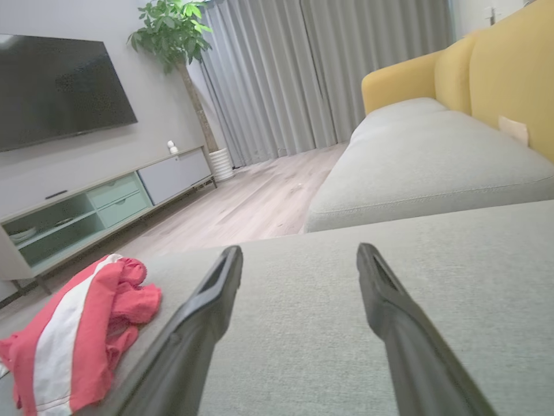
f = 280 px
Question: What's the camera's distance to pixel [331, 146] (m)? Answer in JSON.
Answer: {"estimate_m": 3.667}

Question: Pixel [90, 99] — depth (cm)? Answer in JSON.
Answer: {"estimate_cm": 248.8}

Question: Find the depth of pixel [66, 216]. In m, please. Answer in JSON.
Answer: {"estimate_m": 1.974}

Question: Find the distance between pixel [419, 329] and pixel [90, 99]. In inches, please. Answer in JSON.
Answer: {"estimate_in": 119.4}

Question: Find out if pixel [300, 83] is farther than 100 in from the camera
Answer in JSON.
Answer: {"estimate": true}

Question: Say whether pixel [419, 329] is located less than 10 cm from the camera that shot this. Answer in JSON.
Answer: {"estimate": true}

